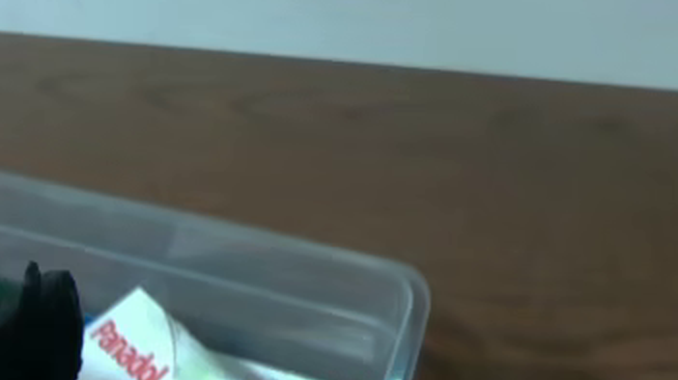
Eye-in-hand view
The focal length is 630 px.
(1) Give me the depth of the container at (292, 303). A rough figure will do. Tell me briefly.
Solution: Roughly 29 centimeters.
(2) what sideways move puts the gripper in line with the container? A rough figure will do. Tell me briefly.
Solution: From here, 5 centimeters to the left.
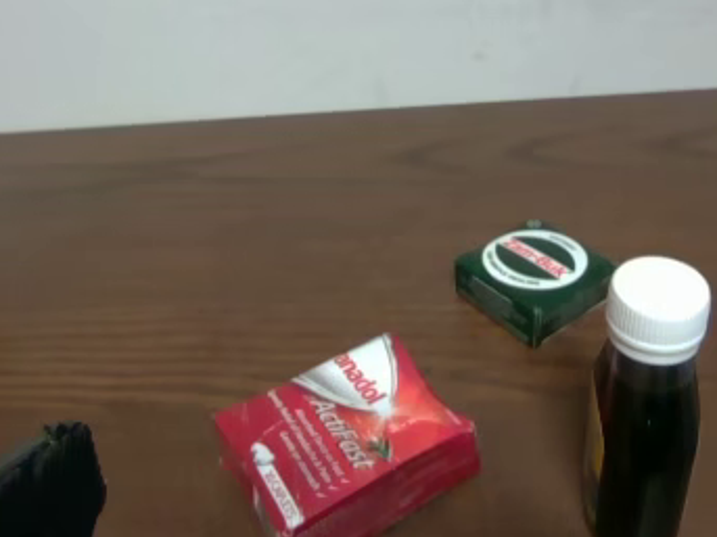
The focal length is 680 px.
(3) Give me the depth of the green box at (532, 276). A rough figure will do. Tell me briefly.
Solution: Roughly 36 centimeters.
(4) what sideways move puts the gripper in line with the red box at (345, 444)? A rough figure will do. Tell me briefly.
Solution: From here, 2 centimeters to the left.
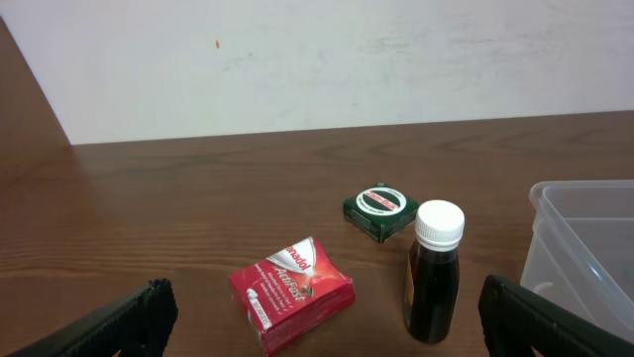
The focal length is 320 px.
(5) Give me the depth of the white ribbed cap. A rough figure will do. Tell me briefly.
Solution: Roughly 21 centimeters.
(6) what sideways move puts the gripper in line with the white ribbed cap? A rough figure will do. Tell me briefly.
Solution: From here, 8 centimeters to the right.
